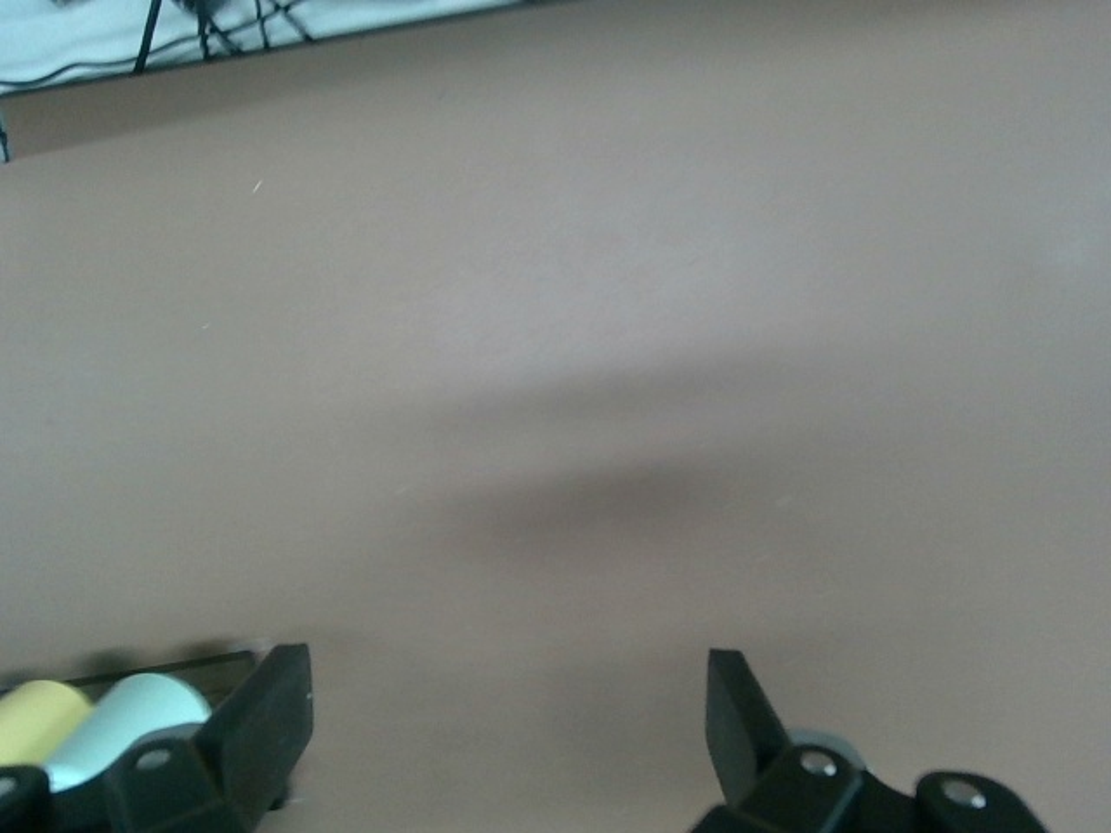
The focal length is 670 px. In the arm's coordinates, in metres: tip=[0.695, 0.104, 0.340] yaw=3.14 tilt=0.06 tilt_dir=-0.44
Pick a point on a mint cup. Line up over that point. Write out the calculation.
Mint cup: pixel (125, 715)
Where the gripper would land: (567, 458)
Gap right in the image ≈ -0.285 m
Gap up in the image ≈ -0.152 m
Image right, in the arm's axes = (cos(yaw), sin(yaw)) = (cos(3.14), sin(3.14)) = (-1.000, 0.002)
Image up, in the arm's axes = (-sin(yaw), cos(yaw)) = (-0.002, -1.000)
Move = gap right · image right + gap up · image up = -0.285 · (-1.000, 0.002) + (-0.152) · (-0.002, -1.000) = (0.285, 0.151) m
New position = tip + move = (0.695, 0.104) + (0.285, 0.151) = (0.980, 0.255) m
Distance to move = √(0.285² + 0.151²) = 0.323 m
Lined up before moving (within 0.02 m)? 0.323 ≥ 0.02, so no
